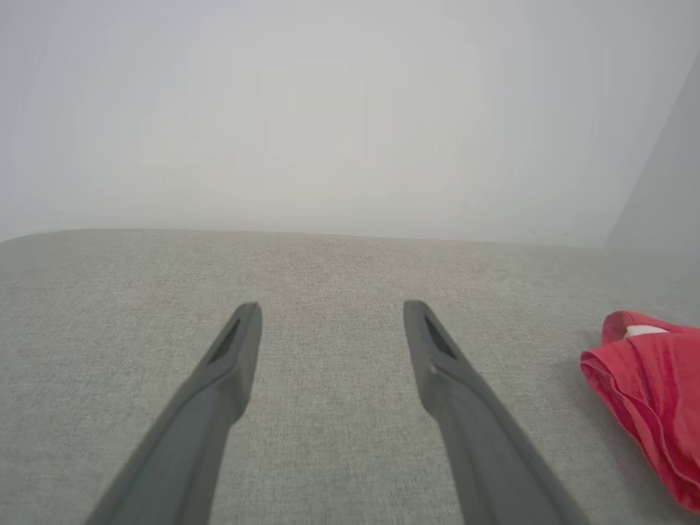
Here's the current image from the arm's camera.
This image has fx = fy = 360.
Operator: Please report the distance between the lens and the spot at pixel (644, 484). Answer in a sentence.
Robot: Relative to the camera, the spot at pixel (644, 484) sits at a depth of 20.3 cm.
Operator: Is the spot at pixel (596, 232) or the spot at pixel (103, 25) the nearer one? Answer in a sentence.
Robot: Of the spot at pixel (103, 25) and the spot at pixel (596, 232), the one nearer the lens is the spot at pixel (103, 25).
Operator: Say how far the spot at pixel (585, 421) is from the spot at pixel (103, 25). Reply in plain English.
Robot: Straight-line distance, the spot at pixel (585, 421) to the spot at pixel (103, 25): 64.3 cm.
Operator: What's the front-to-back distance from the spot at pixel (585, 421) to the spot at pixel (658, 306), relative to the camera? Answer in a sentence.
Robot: The depth of the spot at pixel (658, 306) exceeds that of the spot at pixel (585, 421) by 13.0 cm.
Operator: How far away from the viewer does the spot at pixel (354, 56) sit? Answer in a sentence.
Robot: The estimated depth of the spot at pixel (354, 56) from the camera is 48.6 cm.
